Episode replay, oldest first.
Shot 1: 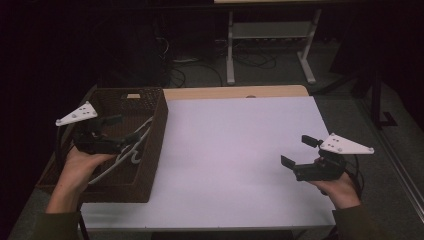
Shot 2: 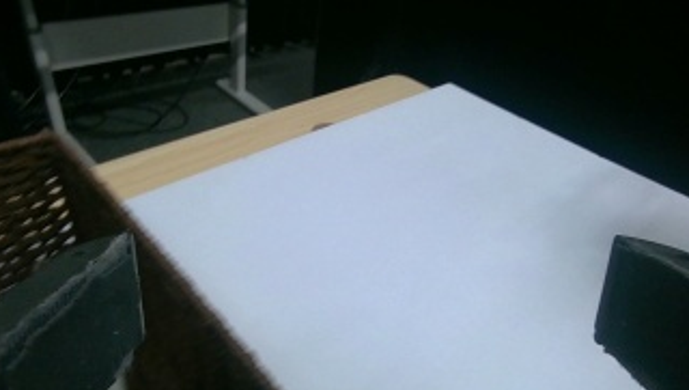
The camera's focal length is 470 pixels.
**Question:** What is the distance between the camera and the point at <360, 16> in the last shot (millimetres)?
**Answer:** 1624 millimetres.

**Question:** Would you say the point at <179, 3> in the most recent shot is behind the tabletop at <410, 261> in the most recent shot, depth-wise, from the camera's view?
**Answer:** Yes.

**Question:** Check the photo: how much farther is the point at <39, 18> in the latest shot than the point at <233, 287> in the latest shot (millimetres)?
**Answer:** 1374 millimetres.

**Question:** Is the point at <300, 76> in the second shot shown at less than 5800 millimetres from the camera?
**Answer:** Yes.

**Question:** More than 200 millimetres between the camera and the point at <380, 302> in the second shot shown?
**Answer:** Yes.

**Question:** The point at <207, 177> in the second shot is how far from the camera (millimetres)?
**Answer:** 481 millimetres.

